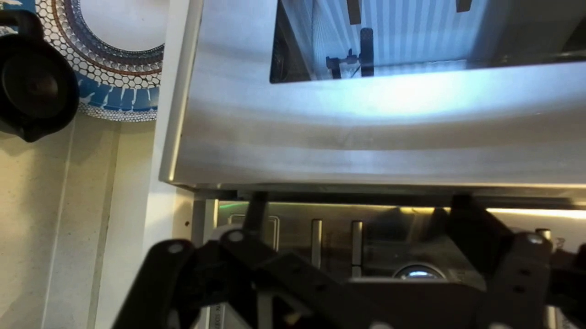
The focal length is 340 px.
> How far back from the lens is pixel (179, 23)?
around 8.2 inches
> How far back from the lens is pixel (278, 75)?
around 6.4 inches
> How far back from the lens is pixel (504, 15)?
around 5.8 inches
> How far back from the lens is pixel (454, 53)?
around 5.8 inches
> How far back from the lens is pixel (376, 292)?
around 3.6 inches
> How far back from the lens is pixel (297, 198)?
around 7.2 inches
